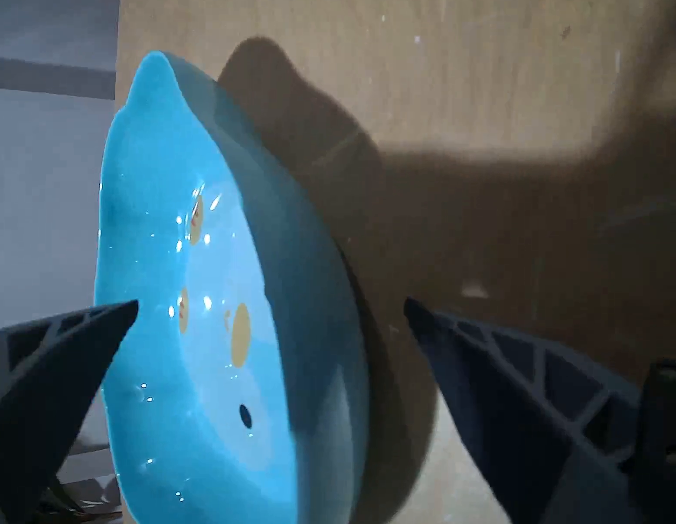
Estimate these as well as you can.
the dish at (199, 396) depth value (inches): 9.9
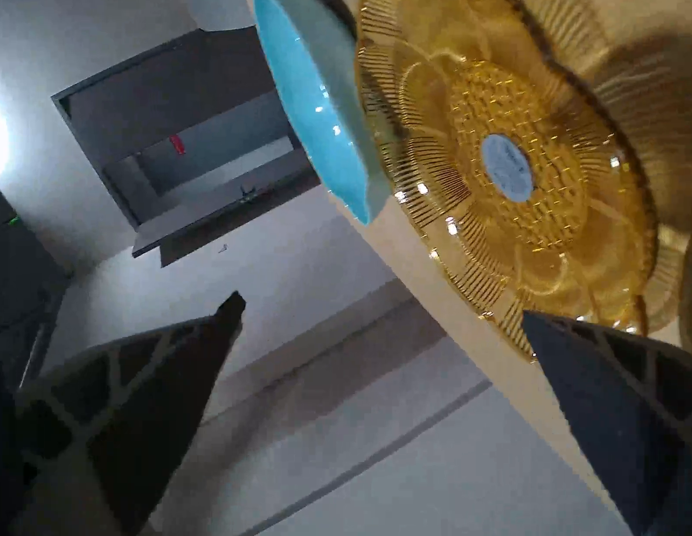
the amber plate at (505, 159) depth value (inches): 8.2
